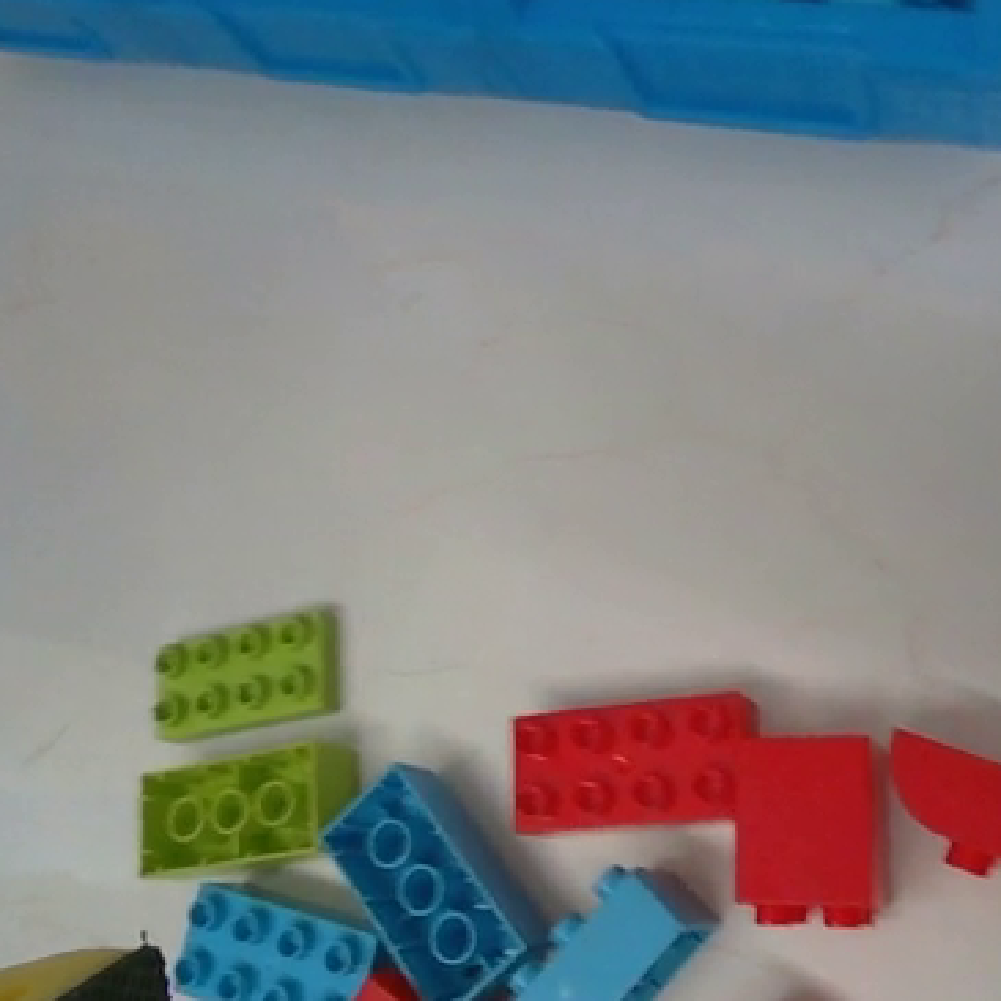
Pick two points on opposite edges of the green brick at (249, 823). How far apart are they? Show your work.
Actual span ≈ 3.1 cm
Edges: (238, 758), (257, 863)
Span in pixels = √((257 − 238)² + (863 − 758)²) = 107 px
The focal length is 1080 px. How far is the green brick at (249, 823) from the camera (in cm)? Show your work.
Distance = focal length × actual span / span in pixels = 1080 × 3.1 / 107 = 31.3 cm
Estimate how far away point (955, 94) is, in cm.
25.8
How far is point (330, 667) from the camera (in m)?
0.33
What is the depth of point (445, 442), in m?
0.34
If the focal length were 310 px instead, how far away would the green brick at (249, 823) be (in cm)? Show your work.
Distance = focal length × actual span / span in pixels = 310 × 3.1 / 107 = 9.0 cm
